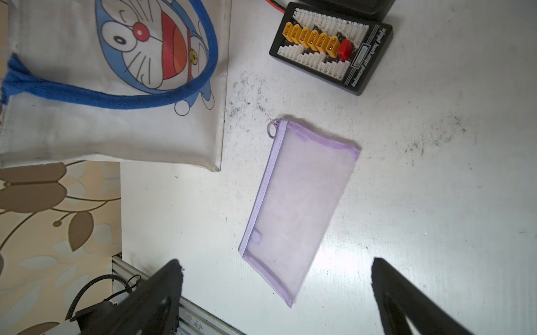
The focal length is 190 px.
(1) Along the gripper's pointing direction, would the connector board @ x=331, y=48 lie beyond a 300 mm advance? Answer yes or no.
Solution: No.
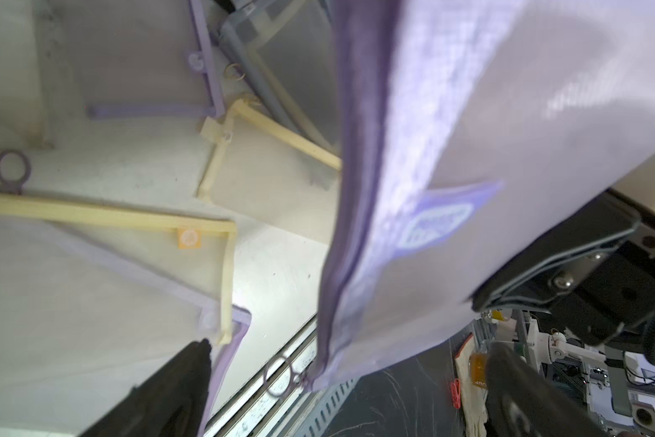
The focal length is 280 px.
(2) Along the gripper's pointing direction, would the cream-edged pouch @ x=217, y=226 lie beyond a 90 mm advance? Answer yes or no.
Solution: Yes.
